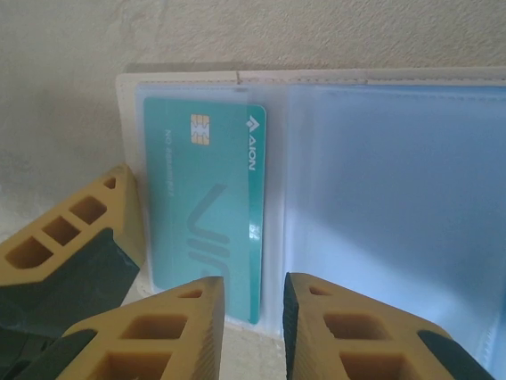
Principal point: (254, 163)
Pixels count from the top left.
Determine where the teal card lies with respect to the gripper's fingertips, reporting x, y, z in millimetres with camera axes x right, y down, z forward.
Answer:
-19, -15, 48
